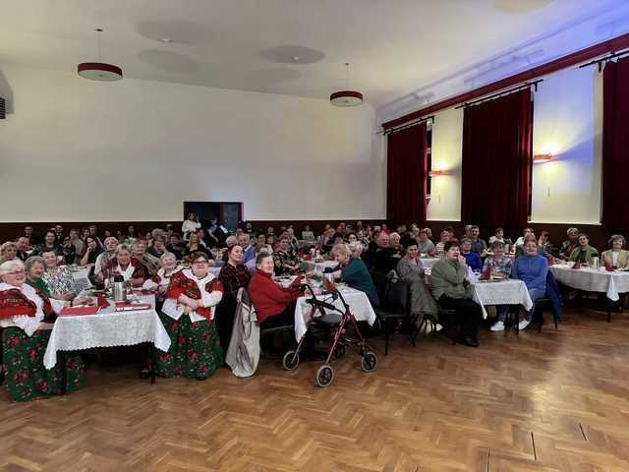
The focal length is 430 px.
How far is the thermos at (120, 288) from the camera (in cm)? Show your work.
Opposite edges: (119, 274), (119, 302)
Actual size parallel to the image plane ≈ 25.2 cm
Apparent size = 302 − 274 = 28 px
Distance = focal length × actual size / apparent size = 430 × 25.2 / 28 = 387.0 cm
